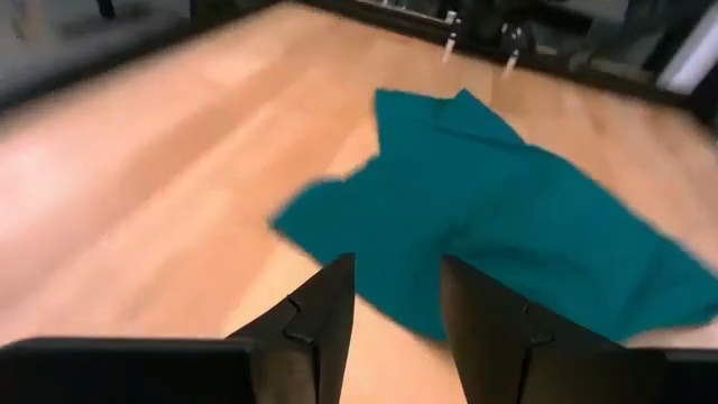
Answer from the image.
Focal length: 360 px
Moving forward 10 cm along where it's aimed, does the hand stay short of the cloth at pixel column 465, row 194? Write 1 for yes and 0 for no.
1
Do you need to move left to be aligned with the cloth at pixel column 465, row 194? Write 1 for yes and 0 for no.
0
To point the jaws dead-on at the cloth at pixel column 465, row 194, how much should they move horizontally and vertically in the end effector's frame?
right by 7.9 cm / down by 4.4 cm
